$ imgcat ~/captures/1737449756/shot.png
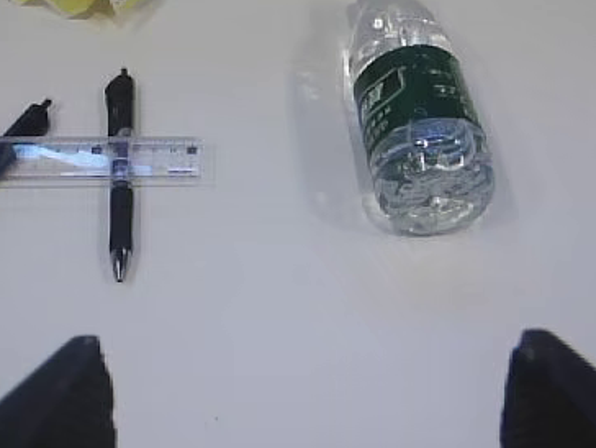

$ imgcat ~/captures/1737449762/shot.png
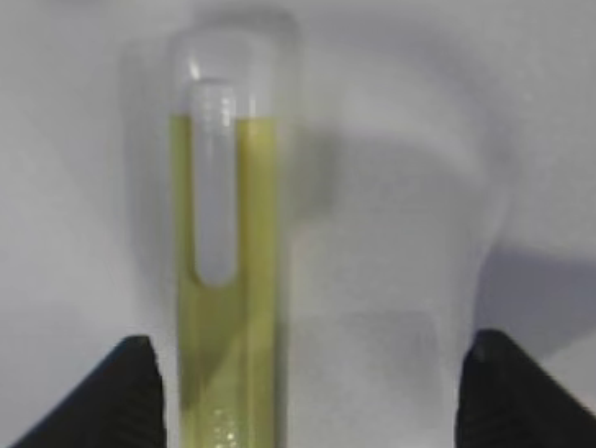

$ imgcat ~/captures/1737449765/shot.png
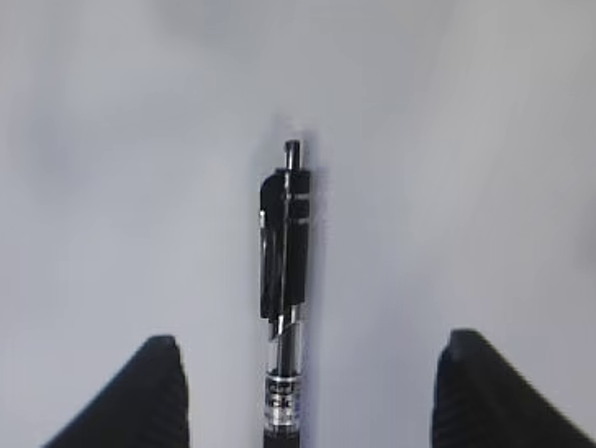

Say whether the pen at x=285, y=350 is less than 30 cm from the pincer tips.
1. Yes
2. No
1
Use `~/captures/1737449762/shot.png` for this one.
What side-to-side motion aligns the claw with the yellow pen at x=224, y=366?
left by 1.3 cm
